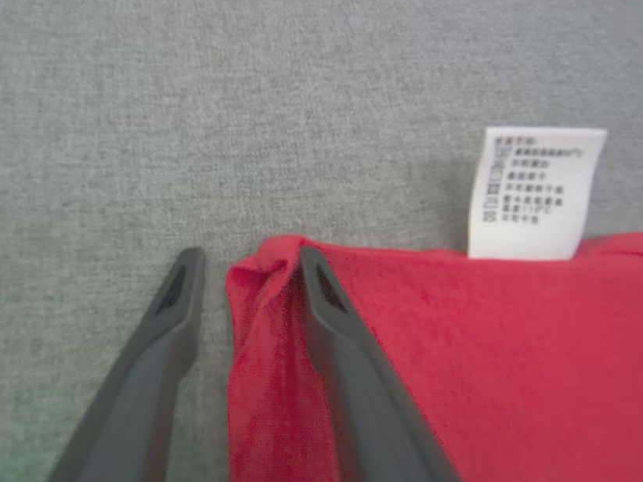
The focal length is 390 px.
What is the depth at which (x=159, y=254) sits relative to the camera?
0.086 m

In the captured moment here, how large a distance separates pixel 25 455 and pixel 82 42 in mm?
108

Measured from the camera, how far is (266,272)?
93 mm

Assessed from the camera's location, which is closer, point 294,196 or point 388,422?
point 388,422

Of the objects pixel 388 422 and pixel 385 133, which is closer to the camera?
pixel 388 422

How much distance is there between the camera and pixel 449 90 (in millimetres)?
123

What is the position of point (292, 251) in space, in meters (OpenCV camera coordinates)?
(-0.007, 0.003, 0.094)

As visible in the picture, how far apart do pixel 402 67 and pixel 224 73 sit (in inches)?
2.18

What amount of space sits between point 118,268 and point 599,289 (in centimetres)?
12.8

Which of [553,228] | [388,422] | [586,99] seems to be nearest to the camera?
[388,422]

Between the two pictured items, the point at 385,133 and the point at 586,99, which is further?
the point at 586,99

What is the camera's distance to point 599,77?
0.141 meters

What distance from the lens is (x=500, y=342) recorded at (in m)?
0.105

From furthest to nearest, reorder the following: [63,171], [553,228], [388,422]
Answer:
[553,228] → [63,171] → [388,422]

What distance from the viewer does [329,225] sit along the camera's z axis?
9.8 cm

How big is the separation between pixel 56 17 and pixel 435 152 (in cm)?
11.9

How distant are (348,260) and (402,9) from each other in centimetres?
9.4

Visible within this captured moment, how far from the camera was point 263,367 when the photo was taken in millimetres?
88

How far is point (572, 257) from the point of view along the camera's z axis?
0.118m

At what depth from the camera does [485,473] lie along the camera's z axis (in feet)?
0.303

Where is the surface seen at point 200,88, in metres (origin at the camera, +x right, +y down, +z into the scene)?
(-0.034, -0.043, 0.103)

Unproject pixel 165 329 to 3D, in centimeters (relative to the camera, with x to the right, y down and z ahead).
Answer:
(-3.0, 1.7, 7.1)

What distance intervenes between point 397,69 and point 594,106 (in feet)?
0.221
